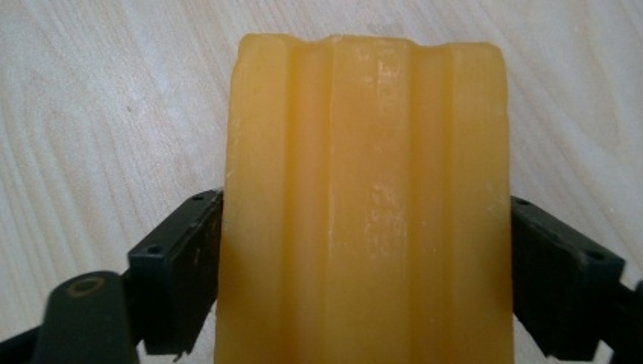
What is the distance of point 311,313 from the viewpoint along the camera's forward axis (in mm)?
73

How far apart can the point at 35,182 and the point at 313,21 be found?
110 millimetres

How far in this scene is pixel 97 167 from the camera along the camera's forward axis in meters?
0.11

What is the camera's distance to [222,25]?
0.383 ft

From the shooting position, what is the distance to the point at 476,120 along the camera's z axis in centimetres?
7.6

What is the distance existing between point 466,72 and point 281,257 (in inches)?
2.73

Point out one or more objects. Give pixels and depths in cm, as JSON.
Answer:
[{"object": "ridged orange-yellow soap bar", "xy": [364, 205], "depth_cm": 7.2}]

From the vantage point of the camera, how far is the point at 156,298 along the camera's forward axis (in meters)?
0.06

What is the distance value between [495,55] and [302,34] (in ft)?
0.21

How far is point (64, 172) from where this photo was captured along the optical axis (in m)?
0.11

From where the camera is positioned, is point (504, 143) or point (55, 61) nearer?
point (504, 143)

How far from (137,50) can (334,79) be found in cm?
8.2

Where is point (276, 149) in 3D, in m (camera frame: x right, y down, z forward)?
(-0.010, -0.007, 0.076)

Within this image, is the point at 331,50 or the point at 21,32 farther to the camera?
the point at 21,32

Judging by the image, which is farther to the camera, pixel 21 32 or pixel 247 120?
pixel 21 32

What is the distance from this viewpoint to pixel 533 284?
7.3cm

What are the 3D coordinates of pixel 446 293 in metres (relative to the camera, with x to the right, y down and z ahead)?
(0.028, 0.025, 0.073)

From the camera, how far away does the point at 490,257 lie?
0.246 feet
